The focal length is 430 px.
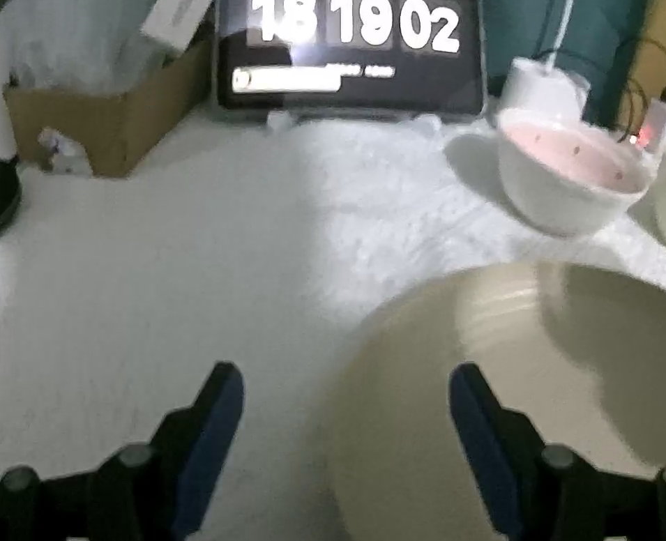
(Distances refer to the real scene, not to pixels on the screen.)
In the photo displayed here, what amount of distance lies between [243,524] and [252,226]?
0.169 metres

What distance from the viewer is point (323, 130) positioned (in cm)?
34.9

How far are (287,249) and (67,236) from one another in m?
0.142

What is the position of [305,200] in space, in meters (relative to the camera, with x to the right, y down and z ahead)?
(-0.018, -0.045, 0.275)

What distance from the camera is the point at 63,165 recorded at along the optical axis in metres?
0.271

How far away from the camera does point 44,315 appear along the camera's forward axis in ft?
0.623

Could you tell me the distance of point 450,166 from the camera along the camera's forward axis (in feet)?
1.061

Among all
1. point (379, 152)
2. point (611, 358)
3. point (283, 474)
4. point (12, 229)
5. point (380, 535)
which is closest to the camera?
point (380, 535)

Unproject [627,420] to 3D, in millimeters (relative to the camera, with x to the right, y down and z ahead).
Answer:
(143, 74, 163)

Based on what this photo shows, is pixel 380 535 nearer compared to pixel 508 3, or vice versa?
pixel 380 535

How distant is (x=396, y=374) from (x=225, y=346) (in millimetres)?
78

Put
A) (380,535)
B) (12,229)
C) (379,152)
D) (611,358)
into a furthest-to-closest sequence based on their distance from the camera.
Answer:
(379,152)
(12,229)
(611,358)
(380,535)

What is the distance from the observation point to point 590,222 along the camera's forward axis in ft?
0.809

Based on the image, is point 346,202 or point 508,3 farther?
point 508,3

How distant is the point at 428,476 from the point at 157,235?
0.196m

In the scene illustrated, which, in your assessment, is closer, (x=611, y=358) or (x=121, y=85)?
(x=611, y=358)

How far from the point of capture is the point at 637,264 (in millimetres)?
260

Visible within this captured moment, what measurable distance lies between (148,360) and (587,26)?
1.759ft

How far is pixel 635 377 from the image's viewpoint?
6.80 inches

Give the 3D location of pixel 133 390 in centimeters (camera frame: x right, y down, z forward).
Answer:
(-8.7, 5.3, 16.8)

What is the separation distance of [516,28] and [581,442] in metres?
0.397

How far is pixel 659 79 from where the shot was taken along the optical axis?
0.363 m

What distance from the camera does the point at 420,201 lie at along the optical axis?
28.6cm
